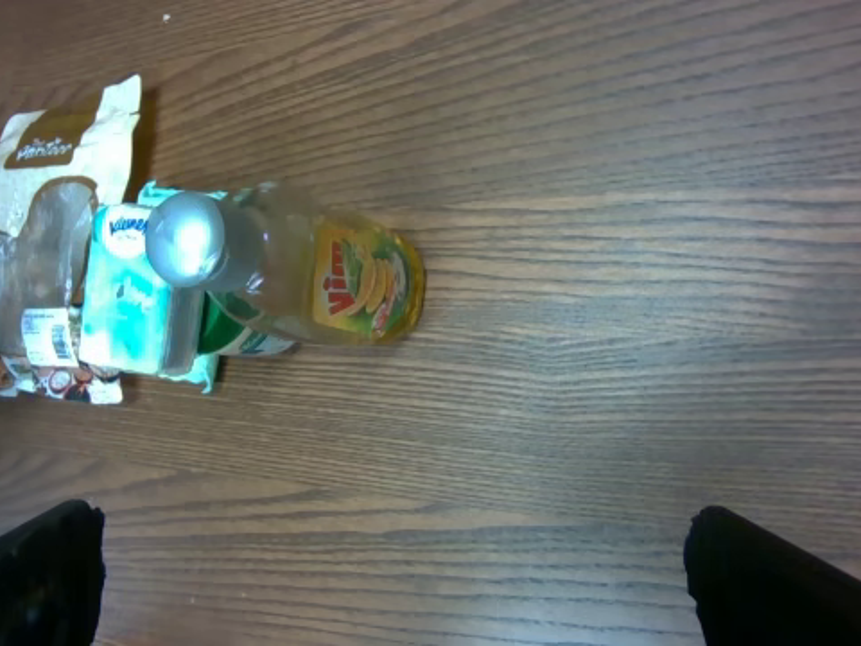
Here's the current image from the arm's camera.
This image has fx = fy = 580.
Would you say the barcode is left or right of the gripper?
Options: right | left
left
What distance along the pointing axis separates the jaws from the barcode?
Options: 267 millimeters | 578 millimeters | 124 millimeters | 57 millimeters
267 millimeters
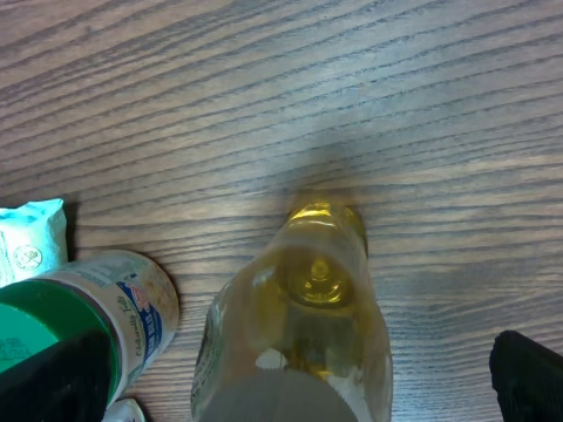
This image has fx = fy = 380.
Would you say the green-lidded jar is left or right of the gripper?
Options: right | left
left
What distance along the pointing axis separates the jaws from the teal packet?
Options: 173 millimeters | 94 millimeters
94 millimeters
